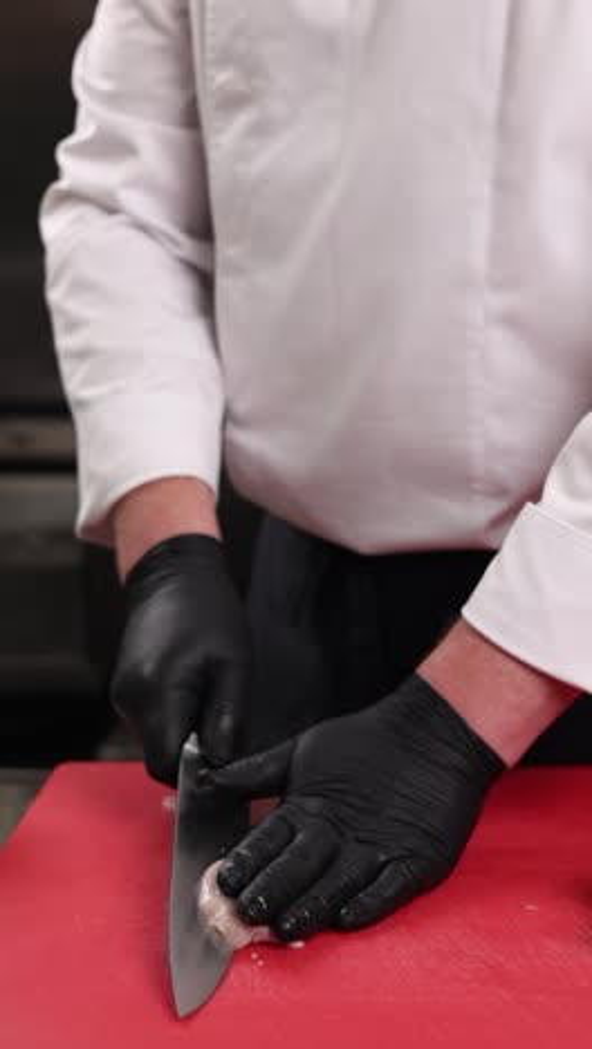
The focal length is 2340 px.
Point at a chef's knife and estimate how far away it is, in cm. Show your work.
Pixel: (189, 868)
Edges: (191, 1012), (196, 736)
Size in pixels = √((196 − 191)² + (1012 − 736)²) = 276 px
True size ≈ 13.8 cm
Depth = focal length × true size ÷ size in pixels = 2340 × 13.8 ÷ 276 = 117.0 cm
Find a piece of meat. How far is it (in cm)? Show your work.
Pixel: (227, 915)
Edges: (200, 882), (252, 942)
Size in pixels = √((252 − 200)² + (942 − 882)²) = 79 px
True size ≈ 3.8 cm
Depth = focal length × true size ÷ size in pixels = 2340 × 3.8 ÷ 79 = 112.6 cm
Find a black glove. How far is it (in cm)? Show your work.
Pixel: (357, 814)
Edges: (238, 902), (472, 731)
Size in pixels = √((472 − 238)² + (902 − 731)²) = 290 px
True size ≈ 14.7 cm
Depth = focal length × true size ÷ size in pixels = 2340 × 14.7 ÷ 290 = 118.6 cm
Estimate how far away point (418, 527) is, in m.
1.319
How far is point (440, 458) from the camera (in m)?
1.298
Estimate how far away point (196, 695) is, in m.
1.280
